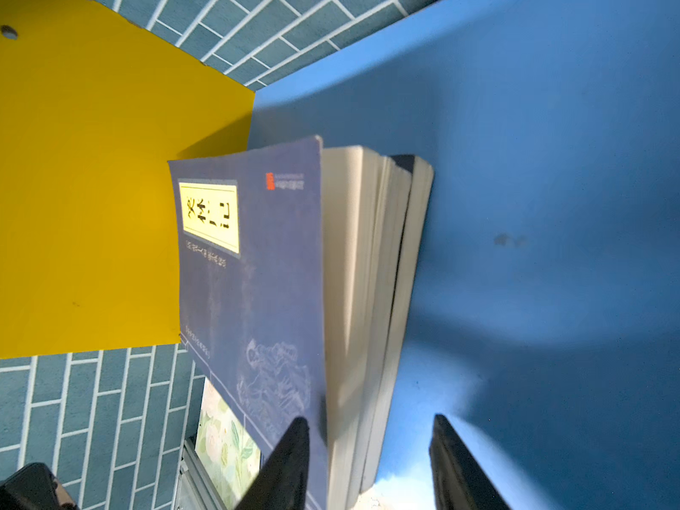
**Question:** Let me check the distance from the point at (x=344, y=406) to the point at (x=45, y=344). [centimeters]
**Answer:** 20.5 cm

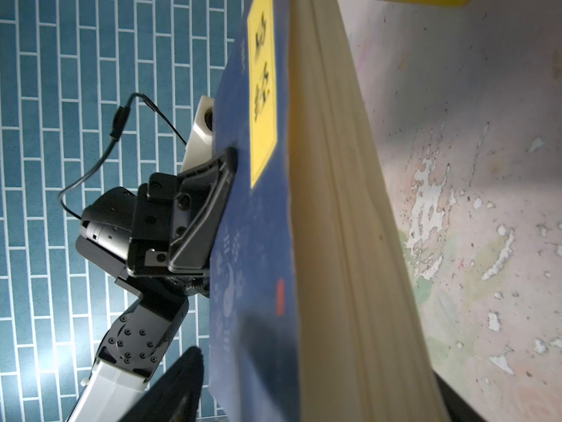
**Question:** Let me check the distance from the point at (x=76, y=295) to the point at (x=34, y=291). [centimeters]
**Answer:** 9.0 cm

